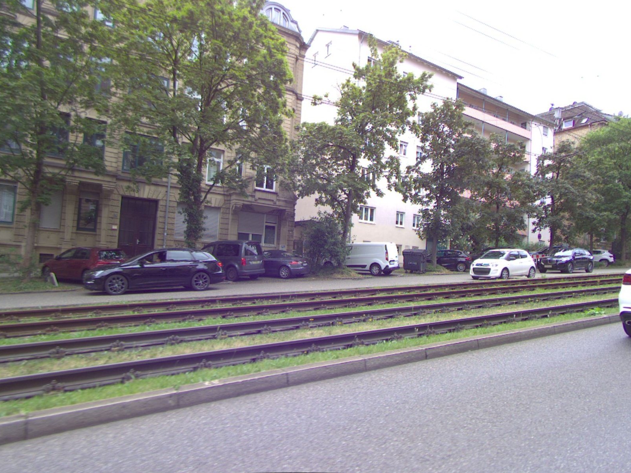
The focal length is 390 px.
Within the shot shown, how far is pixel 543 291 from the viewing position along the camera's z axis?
1151 centimetres

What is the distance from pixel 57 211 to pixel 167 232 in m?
5.40

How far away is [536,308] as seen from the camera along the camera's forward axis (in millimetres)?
8390

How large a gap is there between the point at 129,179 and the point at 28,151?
17.2 ft

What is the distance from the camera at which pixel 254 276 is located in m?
18.4

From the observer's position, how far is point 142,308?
8.14m

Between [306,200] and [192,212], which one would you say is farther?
[306,200]

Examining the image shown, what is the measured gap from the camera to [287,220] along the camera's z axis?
84.7ft

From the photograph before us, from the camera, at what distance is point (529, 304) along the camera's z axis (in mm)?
9613

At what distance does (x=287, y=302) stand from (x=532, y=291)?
7.28 meters

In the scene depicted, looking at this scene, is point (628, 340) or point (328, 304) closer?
point (628, 340)

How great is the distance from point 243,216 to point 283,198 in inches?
110

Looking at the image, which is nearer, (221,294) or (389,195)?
(221,294)

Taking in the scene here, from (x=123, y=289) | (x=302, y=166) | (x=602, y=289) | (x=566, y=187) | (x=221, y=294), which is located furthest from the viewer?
(x=566, y=187)

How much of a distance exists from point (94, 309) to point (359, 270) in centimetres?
1644

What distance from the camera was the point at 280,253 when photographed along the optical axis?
64.1 ft

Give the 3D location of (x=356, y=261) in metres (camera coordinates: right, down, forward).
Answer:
(2.35, 1.41, 22.59)

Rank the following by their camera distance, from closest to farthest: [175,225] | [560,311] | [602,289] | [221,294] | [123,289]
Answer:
[602,289] < [560,311] < [221,294] < [123,289] < [175,225]

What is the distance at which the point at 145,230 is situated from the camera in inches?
848

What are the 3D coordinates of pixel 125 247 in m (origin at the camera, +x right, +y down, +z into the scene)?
(-10.49, 0.60, 20.94)

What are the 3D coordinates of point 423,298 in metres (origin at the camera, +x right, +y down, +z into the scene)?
(2.81, 1.54, 10.26)

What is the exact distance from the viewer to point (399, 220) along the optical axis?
3241 cm

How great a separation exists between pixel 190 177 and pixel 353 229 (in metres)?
15.5
